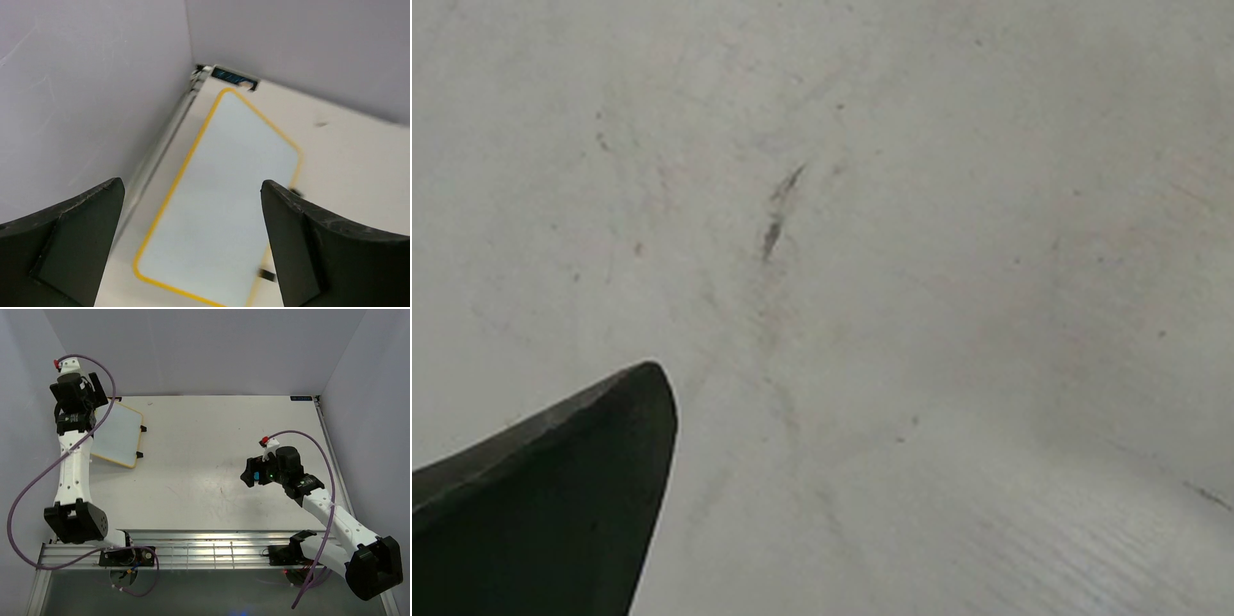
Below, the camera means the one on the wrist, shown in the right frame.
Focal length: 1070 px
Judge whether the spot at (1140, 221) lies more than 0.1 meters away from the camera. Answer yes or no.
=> yes
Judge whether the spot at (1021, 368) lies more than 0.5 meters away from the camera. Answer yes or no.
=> no
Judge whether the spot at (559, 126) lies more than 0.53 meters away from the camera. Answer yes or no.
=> no
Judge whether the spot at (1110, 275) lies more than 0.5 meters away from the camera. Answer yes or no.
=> no
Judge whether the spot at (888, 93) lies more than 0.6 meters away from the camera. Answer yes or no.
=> no
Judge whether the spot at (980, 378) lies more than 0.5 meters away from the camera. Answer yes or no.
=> no
